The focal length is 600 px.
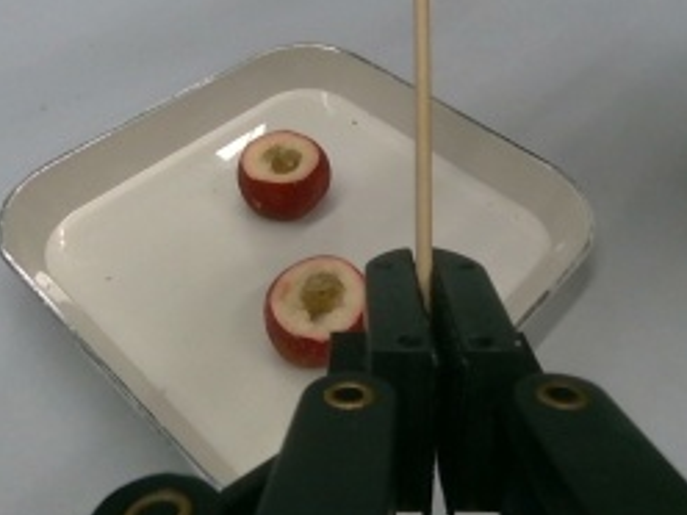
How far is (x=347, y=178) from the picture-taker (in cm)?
22.4

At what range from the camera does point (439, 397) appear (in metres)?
0.08

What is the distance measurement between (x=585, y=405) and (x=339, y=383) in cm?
2.8

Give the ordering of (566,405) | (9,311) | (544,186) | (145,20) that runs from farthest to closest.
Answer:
(145,20)
(544,186)
(9,311)
(566,405)

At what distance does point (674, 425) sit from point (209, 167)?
17.6 centimetres

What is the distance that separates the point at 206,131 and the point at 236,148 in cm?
1.4

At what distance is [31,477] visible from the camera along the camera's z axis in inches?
6.13

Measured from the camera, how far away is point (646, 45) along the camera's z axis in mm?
291

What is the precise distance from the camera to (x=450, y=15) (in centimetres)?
30.4

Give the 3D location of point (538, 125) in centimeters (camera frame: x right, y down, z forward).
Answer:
(8.2, -5.5, 25.0)

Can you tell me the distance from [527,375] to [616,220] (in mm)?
167

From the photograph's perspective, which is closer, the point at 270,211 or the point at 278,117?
the point at 270,211

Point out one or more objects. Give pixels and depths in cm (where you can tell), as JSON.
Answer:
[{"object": "thin wooden skewer", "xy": [422, 101]}, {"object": "white square tray", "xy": [114, 145], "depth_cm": 21.5}]

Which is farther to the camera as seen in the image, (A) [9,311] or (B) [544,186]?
(B) [544,186]

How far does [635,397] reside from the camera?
17.3 centimetres

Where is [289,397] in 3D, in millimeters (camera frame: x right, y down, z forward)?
(-15, 39, 168)

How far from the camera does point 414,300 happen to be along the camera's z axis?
3.39 inches

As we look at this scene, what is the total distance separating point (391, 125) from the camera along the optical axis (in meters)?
0.24
